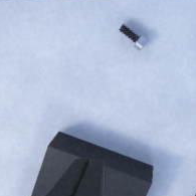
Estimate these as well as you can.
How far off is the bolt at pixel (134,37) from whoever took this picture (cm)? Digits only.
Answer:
37.1
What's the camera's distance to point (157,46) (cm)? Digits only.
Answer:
38.1
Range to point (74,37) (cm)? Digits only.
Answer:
39.9
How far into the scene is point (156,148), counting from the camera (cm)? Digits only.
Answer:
42.5
